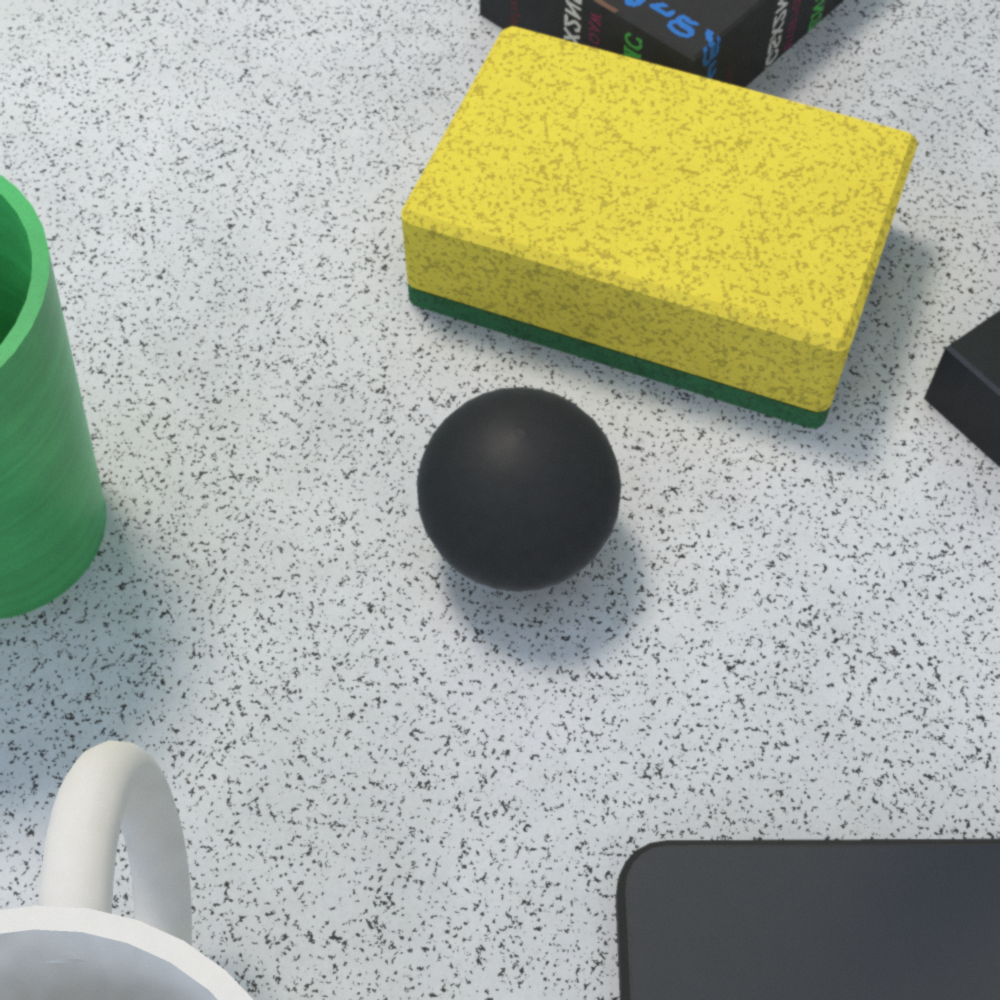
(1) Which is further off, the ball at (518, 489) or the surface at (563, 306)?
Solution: The surface at (563, 306)
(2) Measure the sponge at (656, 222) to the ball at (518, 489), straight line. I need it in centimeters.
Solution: 8.1 cm
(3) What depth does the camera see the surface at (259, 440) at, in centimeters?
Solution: 34.1 cm
